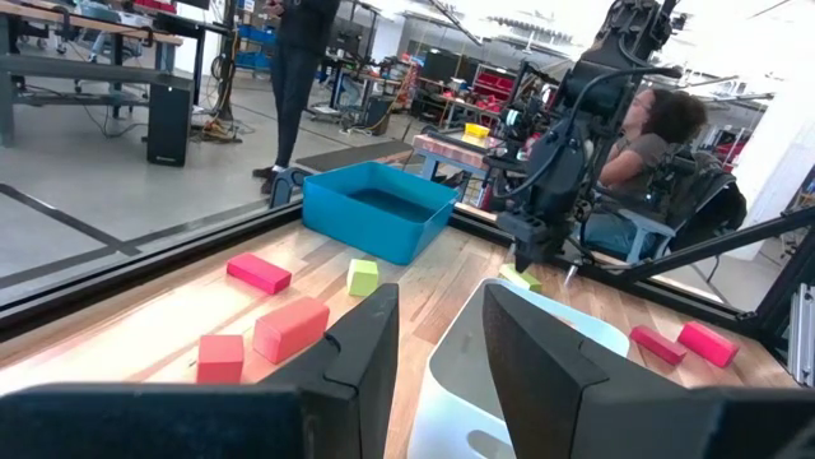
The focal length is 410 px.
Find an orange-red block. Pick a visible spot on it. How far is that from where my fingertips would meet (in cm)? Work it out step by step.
Where the fingertips would meet: at (448, 305), depth: about 11.0 cm
Orange-red block: at (289, 329), depth: about 33.8 cm
Forward = object depth - fingertip depth = 33.8 - 11.0 = 22.8 cm
Right of the fingertips: about -10.9 cm
Down from the fingertips: about 6.0 cm
Distance = sqrt(forward^2 + right^2 + down^2) = sqrt(22.8^2 + (-10.9)^2 + 6.0^2) = 26.0 cm
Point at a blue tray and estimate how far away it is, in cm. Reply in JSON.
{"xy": [361, 214], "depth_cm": 55.7}
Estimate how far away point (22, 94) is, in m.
3.030
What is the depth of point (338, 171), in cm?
67.4
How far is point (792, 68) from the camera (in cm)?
370.3
